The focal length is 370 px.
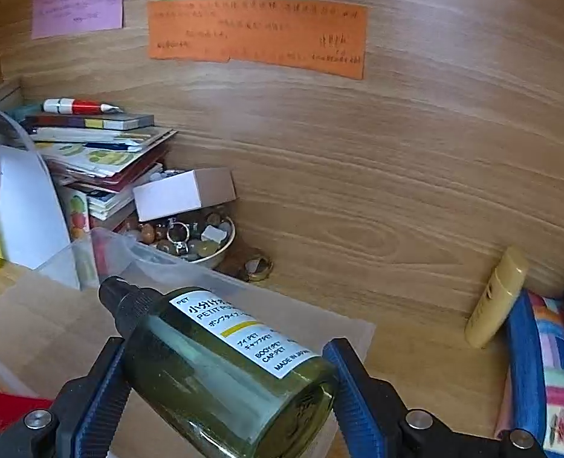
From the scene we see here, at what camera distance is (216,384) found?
0.081 metres

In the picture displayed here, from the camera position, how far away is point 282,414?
0.247 feet

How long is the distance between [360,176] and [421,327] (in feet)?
0.525

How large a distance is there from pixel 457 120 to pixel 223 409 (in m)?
0.296

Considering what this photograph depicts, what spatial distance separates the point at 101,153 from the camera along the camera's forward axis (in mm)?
299

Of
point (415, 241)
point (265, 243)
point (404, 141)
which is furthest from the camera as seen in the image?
point (265, 243)

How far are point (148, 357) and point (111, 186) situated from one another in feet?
0.812

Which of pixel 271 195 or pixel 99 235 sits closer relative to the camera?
pixel 99 235

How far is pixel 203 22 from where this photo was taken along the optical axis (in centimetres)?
30.2

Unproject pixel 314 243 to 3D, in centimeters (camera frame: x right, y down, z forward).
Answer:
(3.4, 1.5, 38.3)

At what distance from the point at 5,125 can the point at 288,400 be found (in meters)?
0.312

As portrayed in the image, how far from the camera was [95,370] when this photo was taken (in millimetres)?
85

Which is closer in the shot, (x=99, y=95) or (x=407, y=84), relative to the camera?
(x=407, y=84)

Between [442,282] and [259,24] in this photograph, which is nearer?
[259,24]

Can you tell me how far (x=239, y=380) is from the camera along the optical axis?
8.1cm

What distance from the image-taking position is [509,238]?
31.4 centimetres

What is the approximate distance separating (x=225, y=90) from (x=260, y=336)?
11.46 inches

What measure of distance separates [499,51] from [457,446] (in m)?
0.296

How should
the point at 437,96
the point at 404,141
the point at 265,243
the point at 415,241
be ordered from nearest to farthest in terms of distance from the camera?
the point at 437,96, the point at 404,141, the point at 415,241, the point at 265,243

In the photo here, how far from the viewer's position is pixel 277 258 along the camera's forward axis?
40.4 centimetres

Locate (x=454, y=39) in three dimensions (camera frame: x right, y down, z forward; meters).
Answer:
(0.144, -0.152, 0.251)

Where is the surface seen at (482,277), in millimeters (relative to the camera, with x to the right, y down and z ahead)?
(208, 46, 343)

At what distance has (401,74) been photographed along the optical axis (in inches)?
11.06
